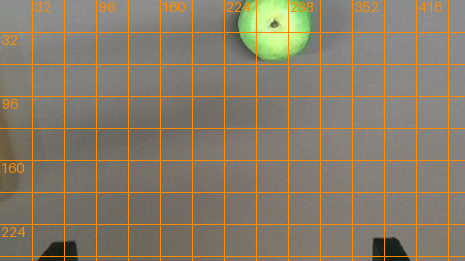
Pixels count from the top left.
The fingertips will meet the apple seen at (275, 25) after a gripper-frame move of 3.1 cm to the right, 6.1 cm up and 35.1 cm forward.
